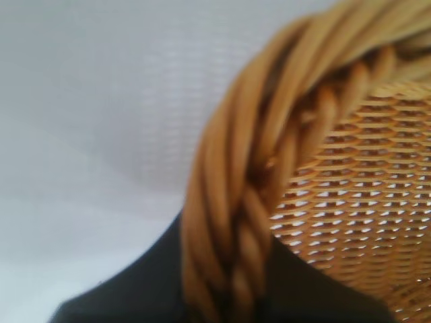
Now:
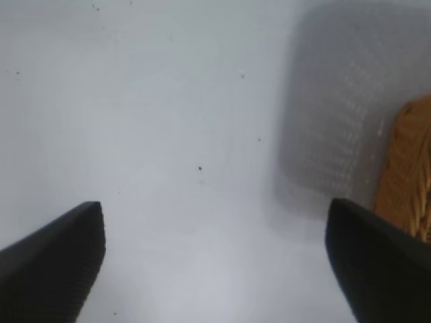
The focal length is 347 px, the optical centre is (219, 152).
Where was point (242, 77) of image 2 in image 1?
out of view
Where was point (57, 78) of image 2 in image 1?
out of view
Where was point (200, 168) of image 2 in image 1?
out of view
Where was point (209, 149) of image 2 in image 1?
out of view
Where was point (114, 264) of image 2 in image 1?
out of view
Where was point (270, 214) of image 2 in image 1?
[32, 214]
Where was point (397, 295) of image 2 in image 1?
on the gripper
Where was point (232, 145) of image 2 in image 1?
out of view
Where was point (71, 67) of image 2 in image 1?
out of view
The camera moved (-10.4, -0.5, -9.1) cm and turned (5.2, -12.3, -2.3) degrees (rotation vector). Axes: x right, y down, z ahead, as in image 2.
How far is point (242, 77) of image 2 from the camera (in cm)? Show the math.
Match in image 1: out of view, so can't triangulate
Depth by eye ≈ 26.0 cm
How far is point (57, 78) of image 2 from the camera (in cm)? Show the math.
Match in image 1: out of view, so can't triangulate
Depth by eye ≈ 24.9 cm
